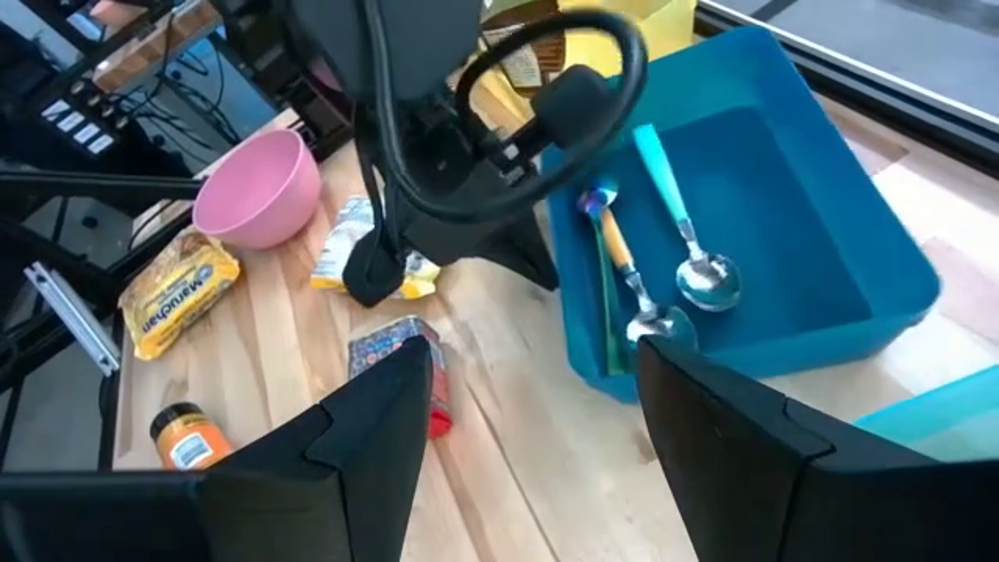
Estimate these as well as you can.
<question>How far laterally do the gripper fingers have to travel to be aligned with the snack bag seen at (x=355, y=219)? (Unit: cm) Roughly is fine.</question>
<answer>14 to the left</answer>
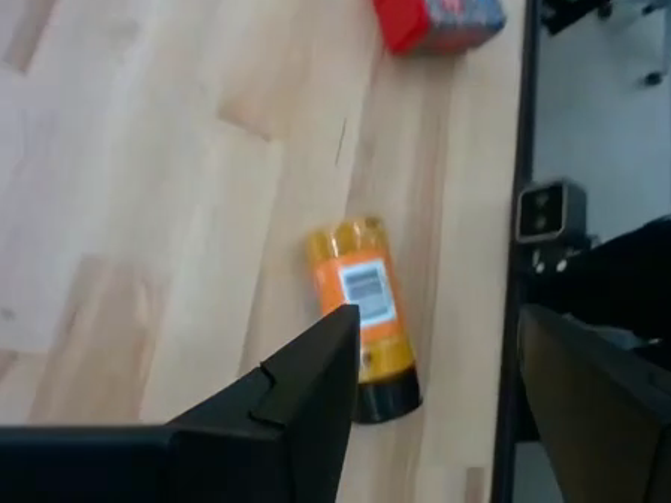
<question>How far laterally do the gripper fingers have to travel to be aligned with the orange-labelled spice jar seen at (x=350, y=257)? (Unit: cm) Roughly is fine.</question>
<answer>4 to the left</answer>
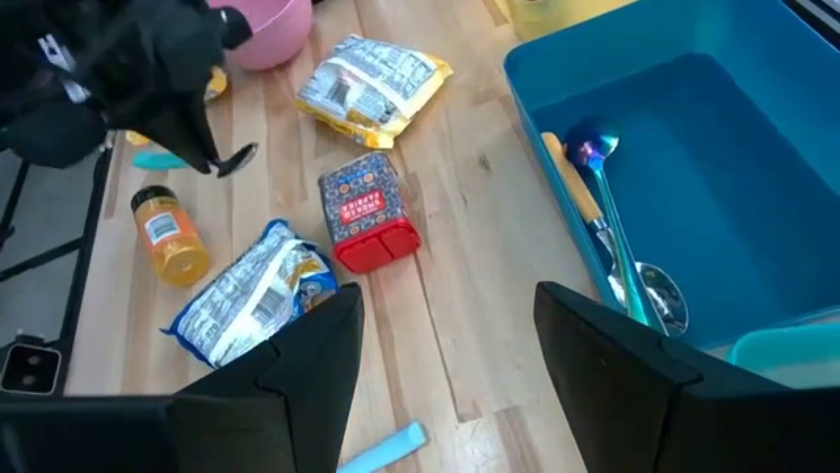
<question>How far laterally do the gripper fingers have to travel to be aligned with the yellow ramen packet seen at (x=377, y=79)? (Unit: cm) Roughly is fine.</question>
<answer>5 to the left</answer>
